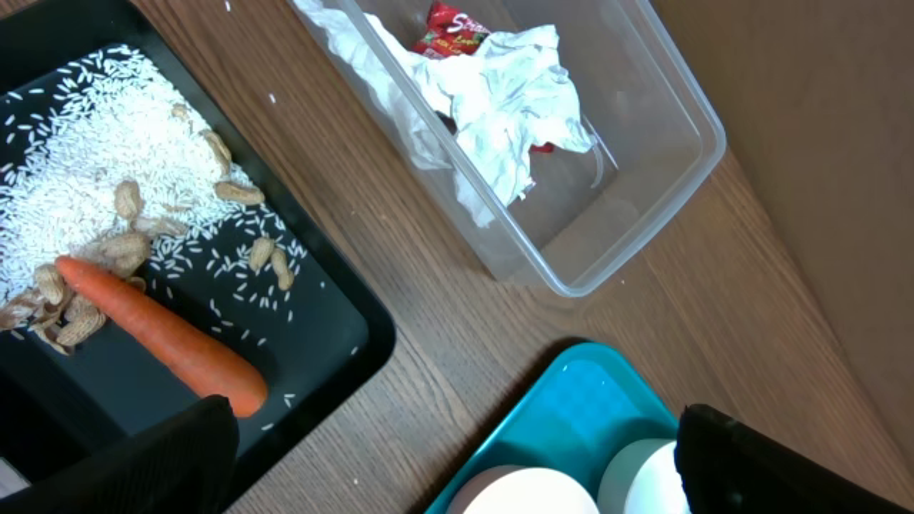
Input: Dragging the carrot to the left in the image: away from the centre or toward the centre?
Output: away from the centre
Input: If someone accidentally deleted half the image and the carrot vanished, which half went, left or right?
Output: left
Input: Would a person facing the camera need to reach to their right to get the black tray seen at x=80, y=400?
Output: yes
